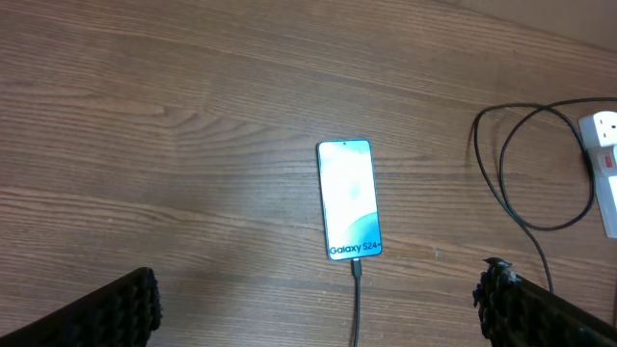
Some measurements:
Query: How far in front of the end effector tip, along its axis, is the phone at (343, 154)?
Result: About 31.9 centimetres
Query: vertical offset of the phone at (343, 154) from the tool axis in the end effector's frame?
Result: 9.0 centimetres down
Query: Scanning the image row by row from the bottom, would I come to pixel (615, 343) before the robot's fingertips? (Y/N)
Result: Y
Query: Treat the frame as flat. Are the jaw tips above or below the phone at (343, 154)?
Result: Below
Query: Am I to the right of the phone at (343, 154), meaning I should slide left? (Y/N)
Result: N
